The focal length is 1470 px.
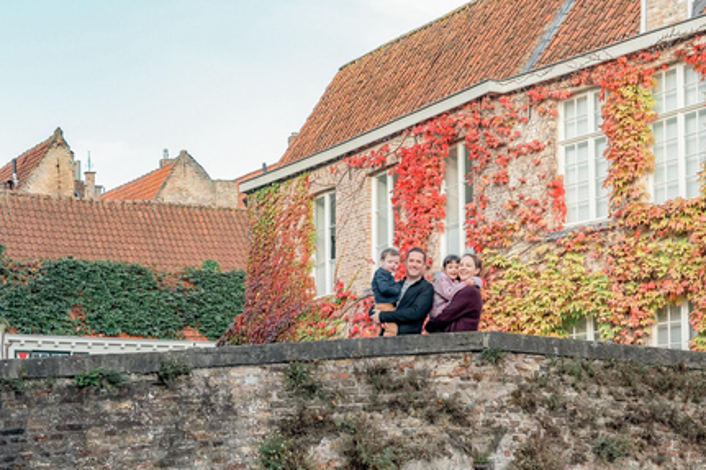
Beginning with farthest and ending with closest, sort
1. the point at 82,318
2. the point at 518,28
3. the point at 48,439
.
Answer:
the point at 82,318 > the point at 518,28 > the point at 48,439

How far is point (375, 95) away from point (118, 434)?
38.5ft

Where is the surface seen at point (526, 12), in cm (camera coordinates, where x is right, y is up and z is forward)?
(208, 266, 1758)

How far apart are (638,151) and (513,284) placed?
6.92 ft

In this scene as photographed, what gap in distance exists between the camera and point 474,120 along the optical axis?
53.6 ft

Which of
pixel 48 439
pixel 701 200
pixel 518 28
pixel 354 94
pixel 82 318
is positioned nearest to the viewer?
pixel 48 439

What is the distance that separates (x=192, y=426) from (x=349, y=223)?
32.0 feet

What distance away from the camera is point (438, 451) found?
31.0 ft

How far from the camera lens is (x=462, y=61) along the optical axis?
18.2 metres

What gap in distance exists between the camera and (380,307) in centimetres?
1087

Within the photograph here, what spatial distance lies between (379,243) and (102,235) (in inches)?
443

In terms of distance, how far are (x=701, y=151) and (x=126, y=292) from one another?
14870 mm

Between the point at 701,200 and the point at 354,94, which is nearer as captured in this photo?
the point at 701,200

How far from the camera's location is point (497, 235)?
15948mm

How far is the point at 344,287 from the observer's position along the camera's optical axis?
61.3 feet

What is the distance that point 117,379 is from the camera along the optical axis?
884cm

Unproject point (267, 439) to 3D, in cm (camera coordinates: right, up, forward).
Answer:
(-53, -127, 907)

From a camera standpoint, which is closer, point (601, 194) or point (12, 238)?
point (601, 194)

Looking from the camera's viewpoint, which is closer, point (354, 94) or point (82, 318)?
point (354, 94)

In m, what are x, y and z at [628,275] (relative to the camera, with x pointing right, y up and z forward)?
(2.70, -0.40, 14.35)

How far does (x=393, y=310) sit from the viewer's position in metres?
10.4

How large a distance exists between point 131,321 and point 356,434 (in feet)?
58.4

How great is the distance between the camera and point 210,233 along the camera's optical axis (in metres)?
29.9
